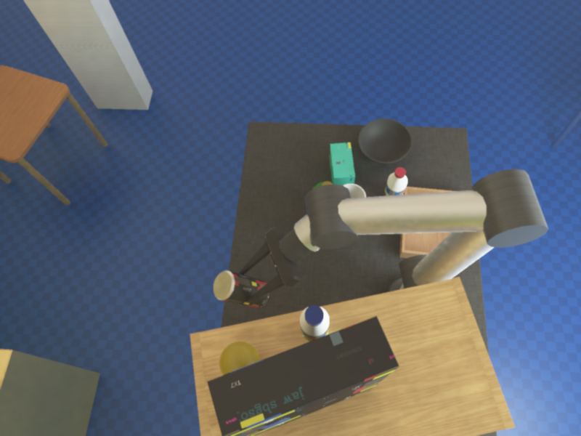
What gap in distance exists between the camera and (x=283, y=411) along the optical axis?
49.3 centimetres

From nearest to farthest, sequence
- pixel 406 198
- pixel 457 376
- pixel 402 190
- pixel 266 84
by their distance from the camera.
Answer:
pixel 457 376
pixel 406 198
pixel 402 190
pixel 266 84

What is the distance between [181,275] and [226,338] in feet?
4.78

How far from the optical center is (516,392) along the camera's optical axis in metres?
1.92

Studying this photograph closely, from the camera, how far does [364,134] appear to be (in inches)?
60.34

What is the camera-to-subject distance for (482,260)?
216.5 cm

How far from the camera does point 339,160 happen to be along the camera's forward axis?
56.59 inches

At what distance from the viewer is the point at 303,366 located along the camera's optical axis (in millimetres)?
511

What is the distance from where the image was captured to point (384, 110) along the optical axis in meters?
2.55

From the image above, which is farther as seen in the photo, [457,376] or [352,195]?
[352,195]

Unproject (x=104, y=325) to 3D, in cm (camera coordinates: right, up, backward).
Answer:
(-85.6, -49.5, -213.4)

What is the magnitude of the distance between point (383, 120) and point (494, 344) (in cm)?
114.3

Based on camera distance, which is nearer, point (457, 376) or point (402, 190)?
point (457, 376)

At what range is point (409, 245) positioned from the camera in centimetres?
139.3

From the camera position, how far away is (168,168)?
2.47m

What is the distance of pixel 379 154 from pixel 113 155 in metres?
1.61

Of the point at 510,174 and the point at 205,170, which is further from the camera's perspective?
the point at 205,170

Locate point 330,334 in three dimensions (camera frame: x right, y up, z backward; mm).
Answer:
(45, -131, -524)

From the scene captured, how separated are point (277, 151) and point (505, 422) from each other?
106.0cm

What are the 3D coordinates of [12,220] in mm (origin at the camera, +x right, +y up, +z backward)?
(-1429, -13, -2390)

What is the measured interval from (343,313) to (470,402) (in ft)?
0.81

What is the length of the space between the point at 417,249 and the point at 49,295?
1.75 meters

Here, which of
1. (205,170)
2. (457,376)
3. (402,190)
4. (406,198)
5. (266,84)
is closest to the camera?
(457,376)
